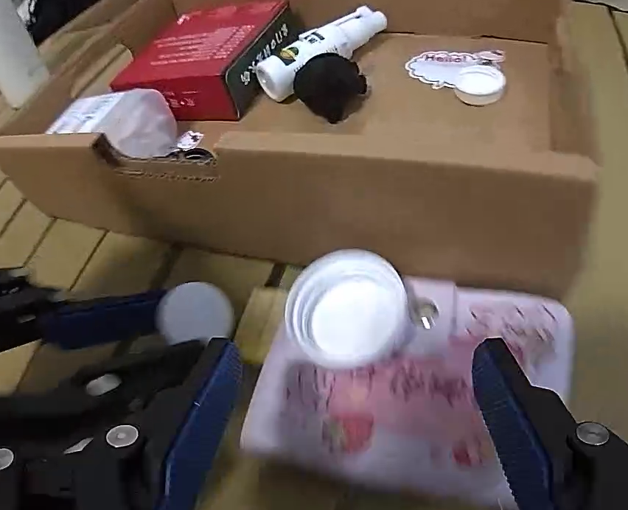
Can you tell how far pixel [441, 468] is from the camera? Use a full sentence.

The z-distance from the camera to pixel [441, 468] is 0.124 metres.

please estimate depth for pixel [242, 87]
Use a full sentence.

The camera is separated from pixel [242, 87] by 0.264 metres.

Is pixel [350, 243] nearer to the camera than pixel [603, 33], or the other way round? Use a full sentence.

Between pixel [350, 243] and pixel [603, 33], the nearer to the camera turns out to be pixel [350, 243].

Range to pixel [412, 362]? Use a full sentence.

Relative to the camera, pixel [412, 362] sits at a depth of 0.142 metres.

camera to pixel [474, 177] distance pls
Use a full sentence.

Looking through the camera, pixel [474, 177] is about 0.118 metres away.

